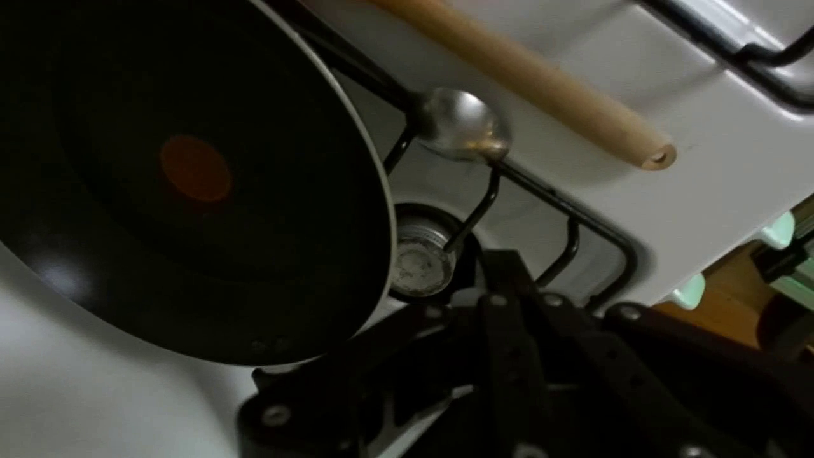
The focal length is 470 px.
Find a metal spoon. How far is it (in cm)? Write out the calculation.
Location: (462, 132)
Edge pixels: (416, 118), (509, 133)
Span in the image = sqrt((509 - 416)^2 + (133 - 118)^2) = 94 px
Physical span: about 5.2 cm
Depth = focal length * physical span / span in the image = 470 * 5.2 / 94 = 26.0 cm
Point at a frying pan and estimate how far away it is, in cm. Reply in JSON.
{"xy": [196, 204], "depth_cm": 31.4}
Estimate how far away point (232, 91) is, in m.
0.255
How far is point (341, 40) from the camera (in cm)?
24.5
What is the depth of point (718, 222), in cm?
26.4
